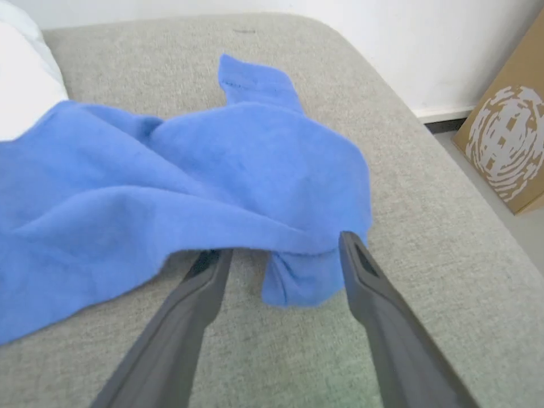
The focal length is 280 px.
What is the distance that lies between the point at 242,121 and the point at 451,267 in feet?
0.409

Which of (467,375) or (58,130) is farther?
(58,130)

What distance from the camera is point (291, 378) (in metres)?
0.103

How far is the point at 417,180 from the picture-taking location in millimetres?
171

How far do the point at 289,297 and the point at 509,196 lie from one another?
2.352 ft

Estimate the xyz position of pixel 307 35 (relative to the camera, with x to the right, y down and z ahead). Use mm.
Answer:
(38, -181, 295)

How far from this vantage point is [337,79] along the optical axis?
23.8 centimetres

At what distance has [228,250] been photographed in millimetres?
99

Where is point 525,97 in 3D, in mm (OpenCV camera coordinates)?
(507, -214, 516)

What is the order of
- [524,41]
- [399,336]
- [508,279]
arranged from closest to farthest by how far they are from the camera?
[399,336]
[508,279]
[524,41]

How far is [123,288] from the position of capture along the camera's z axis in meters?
0.113

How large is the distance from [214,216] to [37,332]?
0.266ft

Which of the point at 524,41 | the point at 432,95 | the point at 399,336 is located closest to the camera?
the point at 399,336

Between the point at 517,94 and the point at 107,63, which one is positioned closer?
the point at 107,63

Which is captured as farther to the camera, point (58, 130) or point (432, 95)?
point (432, 95)

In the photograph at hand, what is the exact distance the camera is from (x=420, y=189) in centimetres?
16.6

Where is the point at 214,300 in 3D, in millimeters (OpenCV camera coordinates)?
(-18, 30, 87)

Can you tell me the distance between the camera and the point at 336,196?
12.3cm

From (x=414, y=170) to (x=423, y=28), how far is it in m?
0.480

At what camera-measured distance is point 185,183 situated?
0.118m

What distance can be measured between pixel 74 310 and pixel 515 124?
759 mm

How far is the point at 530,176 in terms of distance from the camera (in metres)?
0.539

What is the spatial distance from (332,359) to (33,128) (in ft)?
0.607
